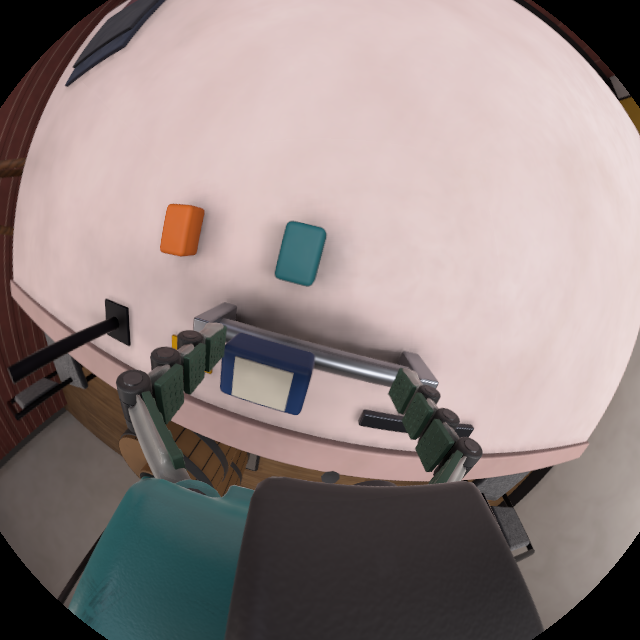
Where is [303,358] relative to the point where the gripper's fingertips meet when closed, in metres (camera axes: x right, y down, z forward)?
(-0.007, 0.001, 0.027)

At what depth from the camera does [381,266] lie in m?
0.243

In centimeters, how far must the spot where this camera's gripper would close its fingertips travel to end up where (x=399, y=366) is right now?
12.4

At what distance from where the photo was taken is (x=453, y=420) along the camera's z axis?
96 mm

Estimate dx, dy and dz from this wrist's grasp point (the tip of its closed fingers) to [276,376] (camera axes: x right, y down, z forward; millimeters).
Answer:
(-26, 12, 13)

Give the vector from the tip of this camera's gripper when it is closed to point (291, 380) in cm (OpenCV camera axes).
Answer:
(-1.5, 1.5, 1.3)

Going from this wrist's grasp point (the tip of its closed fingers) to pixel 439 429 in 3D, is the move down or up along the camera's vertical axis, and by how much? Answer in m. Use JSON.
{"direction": "down", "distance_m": 0.024}

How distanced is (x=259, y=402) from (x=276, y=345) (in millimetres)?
48

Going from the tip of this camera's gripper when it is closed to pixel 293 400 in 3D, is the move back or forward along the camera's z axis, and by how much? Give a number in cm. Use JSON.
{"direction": "forward", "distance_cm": 1.9}

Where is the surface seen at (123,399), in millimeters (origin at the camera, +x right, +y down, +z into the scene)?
(-72, 29, 59)

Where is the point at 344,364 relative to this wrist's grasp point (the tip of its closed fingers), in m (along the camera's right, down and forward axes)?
(0.029, 0.015, 0.075)

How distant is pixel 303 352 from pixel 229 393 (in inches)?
2.73

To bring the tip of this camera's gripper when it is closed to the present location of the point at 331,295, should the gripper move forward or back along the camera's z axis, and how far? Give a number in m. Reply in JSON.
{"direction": "forward", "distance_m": 0.109}

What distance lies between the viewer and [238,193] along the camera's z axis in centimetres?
22.8

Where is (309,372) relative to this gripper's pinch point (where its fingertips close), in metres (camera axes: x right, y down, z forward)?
(-0.002, 0.009, 0.014)

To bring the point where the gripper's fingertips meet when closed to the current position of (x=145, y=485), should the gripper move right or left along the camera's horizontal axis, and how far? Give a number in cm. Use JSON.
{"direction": "left", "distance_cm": 2.7}

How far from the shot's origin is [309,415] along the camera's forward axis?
0.305 m

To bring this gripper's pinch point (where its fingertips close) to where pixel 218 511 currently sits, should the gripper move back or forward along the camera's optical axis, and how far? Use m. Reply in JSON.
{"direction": "back", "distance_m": 0.119}

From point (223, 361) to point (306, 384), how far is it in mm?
65

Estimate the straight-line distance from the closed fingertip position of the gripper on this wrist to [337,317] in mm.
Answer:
122
